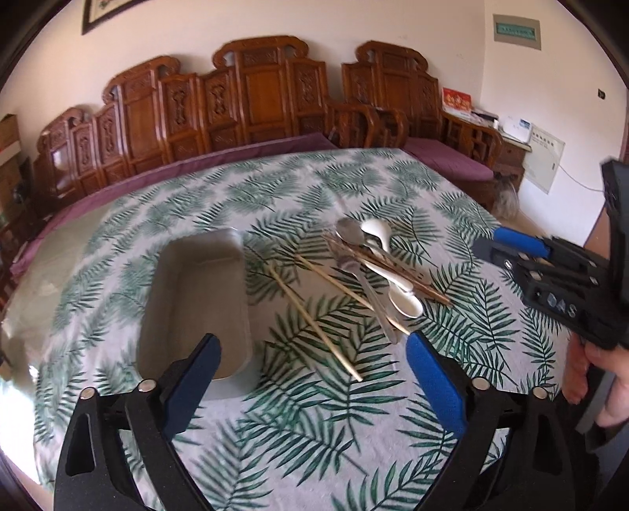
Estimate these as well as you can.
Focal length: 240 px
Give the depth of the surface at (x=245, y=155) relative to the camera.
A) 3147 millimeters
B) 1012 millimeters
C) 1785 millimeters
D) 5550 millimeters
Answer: B)
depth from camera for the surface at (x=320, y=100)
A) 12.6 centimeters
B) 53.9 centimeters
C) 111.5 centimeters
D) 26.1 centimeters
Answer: C)
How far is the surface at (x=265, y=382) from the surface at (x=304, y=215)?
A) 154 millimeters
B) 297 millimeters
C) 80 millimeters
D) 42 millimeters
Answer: B)
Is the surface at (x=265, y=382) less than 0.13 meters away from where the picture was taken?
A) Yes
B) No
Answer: B)
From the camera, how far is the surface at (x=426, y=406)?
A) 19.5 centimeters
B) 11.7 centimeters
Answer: A)
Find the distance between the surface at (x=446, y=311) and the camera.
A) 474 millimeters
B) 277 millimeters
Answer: B)
